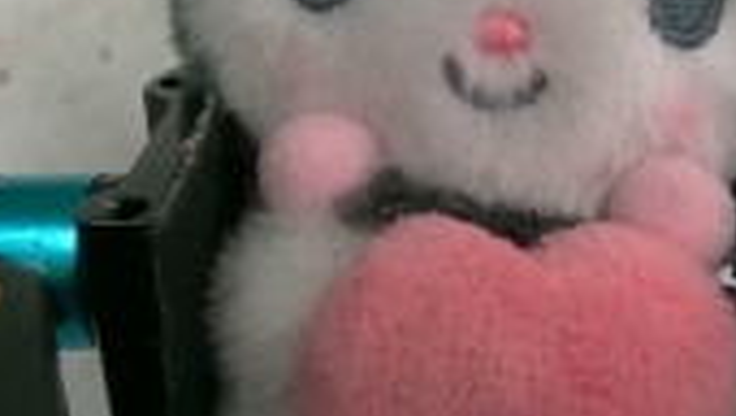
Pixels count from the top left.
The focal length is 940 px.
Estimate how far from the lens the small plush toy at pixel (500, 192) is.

roughly 83 mm

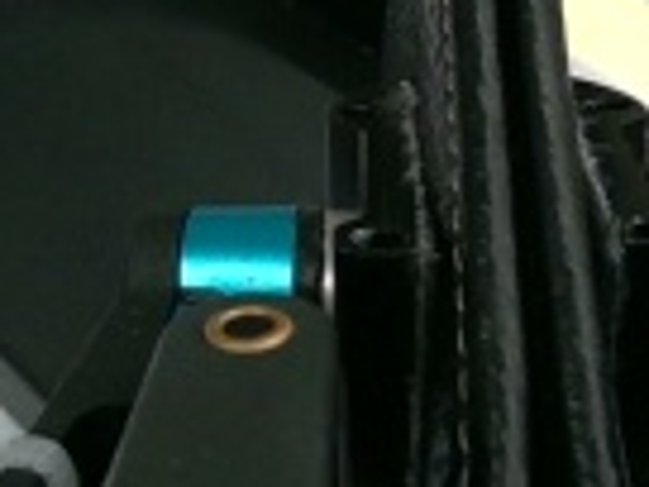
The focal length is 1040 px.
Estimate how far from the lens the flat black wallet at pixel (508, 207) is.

roughly 87 mm

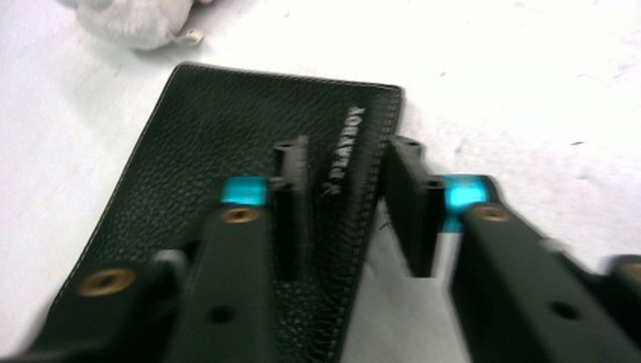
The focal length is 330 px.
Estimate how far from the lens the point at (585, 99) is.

roughly 111 mm

